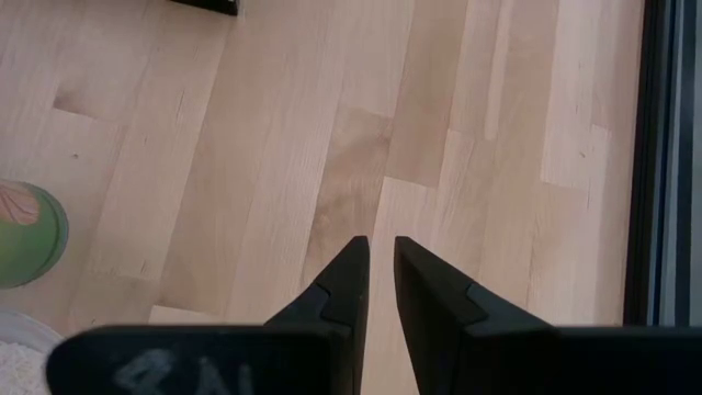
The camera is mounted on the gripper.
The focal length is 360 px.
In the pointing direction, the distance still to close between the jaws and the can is nine centimetres.
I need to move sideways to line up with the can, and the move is nineteen centimetres to the left.
